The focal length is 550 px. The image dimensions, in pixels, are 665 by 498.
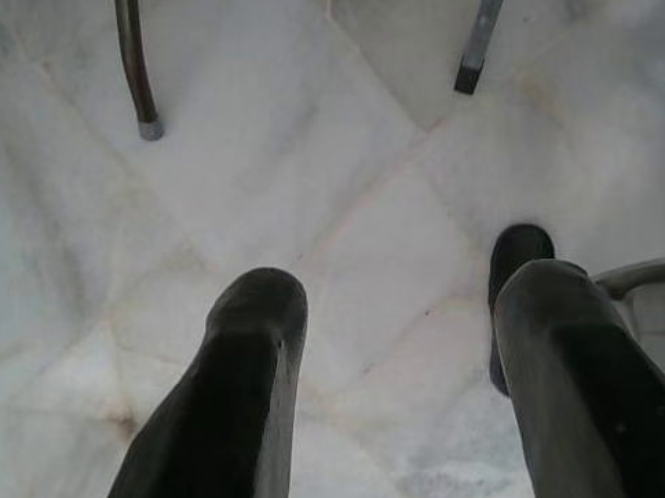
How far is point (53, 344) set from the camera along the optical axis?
673mm

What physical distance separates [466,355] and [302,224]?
0.231 m

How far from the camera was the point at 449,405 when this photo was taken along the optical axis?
610 millimetres

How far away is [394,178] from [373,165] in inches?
1.02

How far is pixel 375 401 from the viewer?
0.622 metres

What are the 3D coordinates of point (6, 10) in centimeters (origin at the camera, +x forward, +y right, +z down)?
(63.3, -35.6, -26.1)

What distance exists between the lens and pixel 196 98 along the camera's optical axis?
2.024 ft

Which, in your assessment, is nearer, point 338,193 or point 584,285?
point 584,285

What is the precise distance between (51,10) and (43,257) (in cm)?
27.4

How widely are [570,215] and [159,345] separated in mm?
485

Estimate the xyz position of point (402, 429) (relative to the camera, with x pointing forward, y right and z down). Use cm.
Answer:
(62.0, 8.1, 20.6)

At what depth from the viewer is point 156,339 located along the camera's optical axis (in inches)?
25.70

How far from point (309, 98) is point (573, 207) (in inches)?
11.96

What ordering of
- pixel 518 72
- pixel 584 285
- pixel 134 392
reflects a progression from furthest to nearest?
pixel 134 392 > pixel 518 72 > pixel 584 285

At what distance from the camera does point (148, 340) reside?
65.5 cm

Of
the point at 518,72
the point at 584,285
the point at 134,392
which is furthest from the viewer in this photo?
the point at 134,392

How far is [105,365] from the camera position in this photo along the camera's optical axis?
666mm

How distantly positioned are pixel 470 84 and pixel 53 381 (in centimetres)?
59.3

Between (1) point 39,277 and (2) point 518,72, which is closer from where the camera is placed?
(2) point 518,72

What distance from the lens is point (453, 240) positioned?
594mm

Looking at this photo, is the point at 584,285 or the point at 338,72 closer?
the point at 584,285

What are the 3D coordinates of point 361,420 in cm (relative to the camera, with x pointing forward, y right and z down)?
(62.6, 3.4, 19.6)

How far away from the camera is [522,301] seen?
0.295ft
